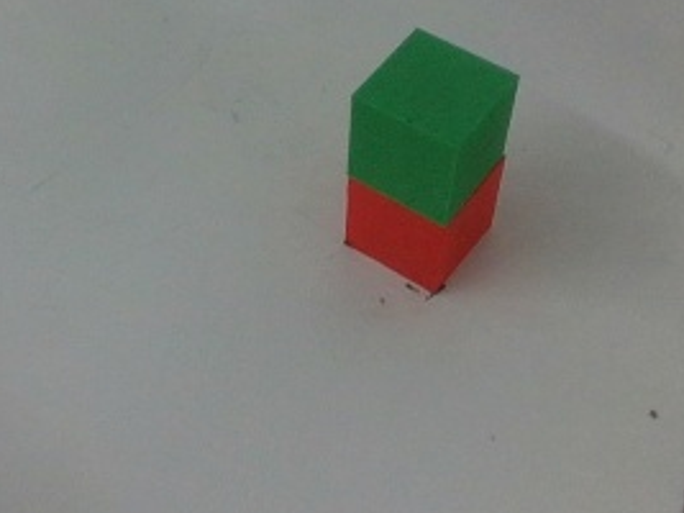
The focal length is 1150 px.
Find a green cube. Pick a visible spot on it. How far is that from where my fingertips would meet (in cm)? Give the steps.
Where the fingertips would meet: at (328, 472), depth ≈ 11.9 cm
Green cube: at (436, 98), depth ≈ 46.2 cm
Forward = object depth − fingertip depth = 46.2 − 11.9 = 34.3 cm
Right of the fingertips ≈ 6.4 cm
Down from the fingertips ≈ -5.6 cm
Distance = √(forward² + right² + down²) = √(34.3² + 6.4² + (-5.6)²) = 35.3 cm
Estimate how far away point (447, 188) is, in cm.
46.5
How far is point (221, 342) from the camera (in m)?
0.503
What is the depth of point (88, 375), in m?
0.493
